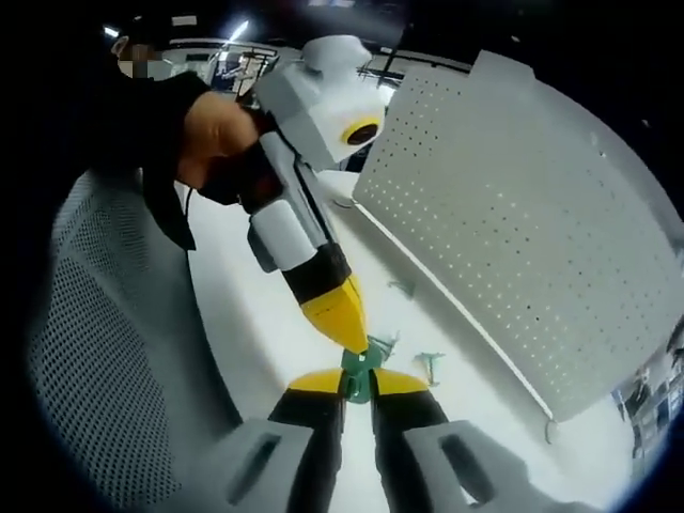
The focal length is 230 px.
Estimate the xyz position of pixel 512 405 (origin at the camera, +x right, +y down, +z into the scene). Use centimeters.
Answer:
(25.5, 23.3, 24.3)

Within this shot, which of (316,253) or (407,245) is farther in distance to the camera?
(407,245)

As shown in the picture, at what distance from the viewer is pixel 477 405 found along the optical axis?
23.2 centimetres

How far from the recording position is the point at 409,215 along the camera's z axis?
428mm

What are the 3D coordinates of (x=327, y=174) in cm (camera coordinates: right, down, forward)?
(-8.1, -26.0, 63.5)

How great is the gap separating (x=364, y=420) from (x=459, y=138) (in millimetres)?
428

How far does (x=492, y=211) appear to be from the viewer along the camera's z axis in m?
0.31

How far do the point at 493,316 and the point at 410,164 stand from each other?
0.32 metres

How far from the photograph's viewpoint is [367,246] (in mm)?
420

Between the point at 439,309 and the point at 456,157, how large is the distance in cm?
26.3

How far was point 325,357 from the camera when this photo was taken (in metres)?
0.23

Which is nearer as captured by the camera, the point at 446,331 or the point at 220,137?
the point at 220,137

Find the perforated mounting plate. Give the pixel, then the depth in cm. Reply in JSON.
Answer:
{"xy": [534, 224], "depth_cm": 25.6}

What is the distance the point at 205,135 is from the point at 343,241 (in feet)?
1.06

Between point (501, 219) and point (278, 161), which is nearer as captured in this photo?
point (278, 161)

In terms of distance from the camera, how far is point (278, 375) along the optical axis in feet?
0.63

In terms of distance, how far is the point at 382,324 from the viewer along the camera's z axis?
29.3 centimetres

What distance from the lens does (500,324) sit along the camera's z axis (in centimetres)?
32.1

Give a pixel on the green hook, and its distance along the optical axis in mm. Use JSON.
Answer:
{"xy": [358, 376], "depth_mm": 119}
